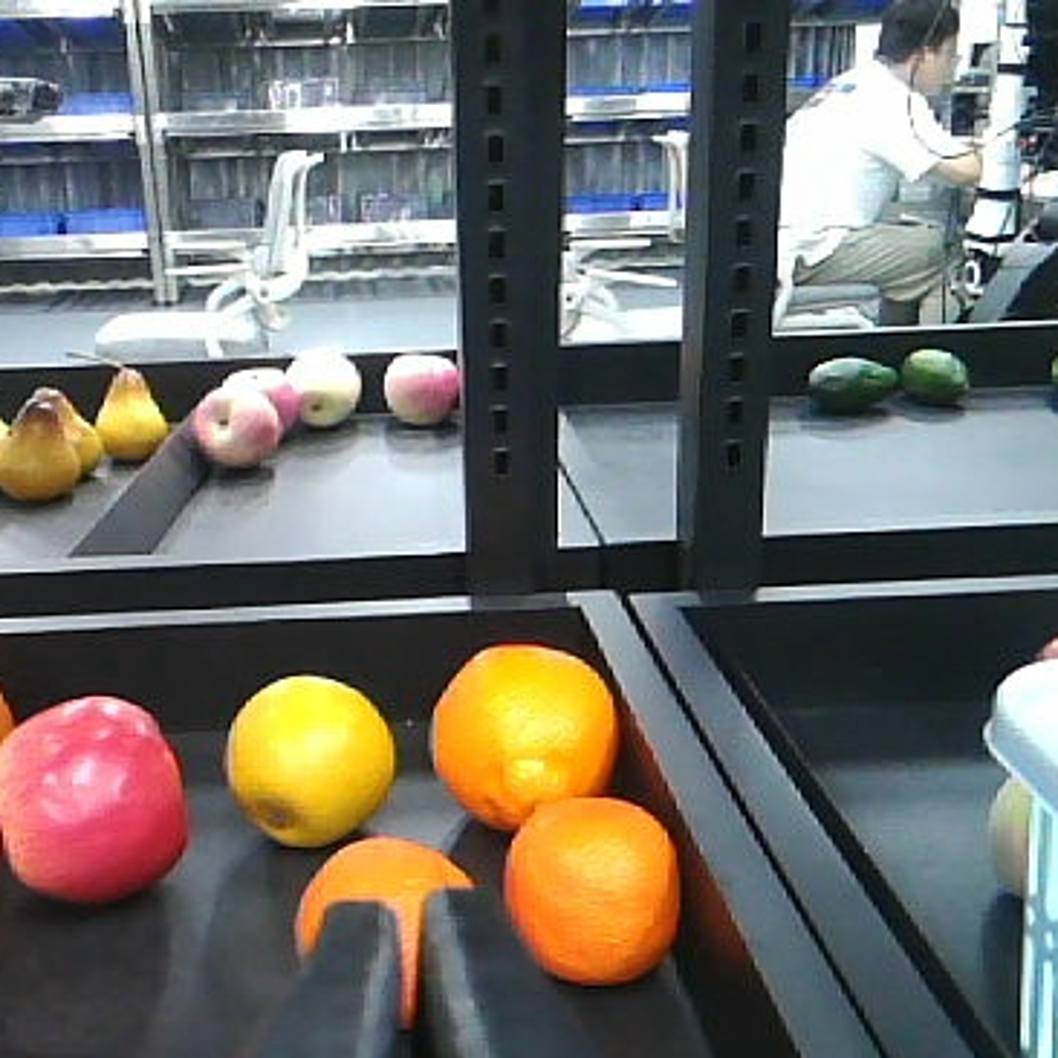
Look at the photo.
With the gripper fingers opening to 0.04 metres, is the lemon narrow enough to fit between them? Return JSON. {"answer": false}
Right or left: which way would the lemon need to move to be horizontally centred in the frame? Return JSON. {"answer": "right"}
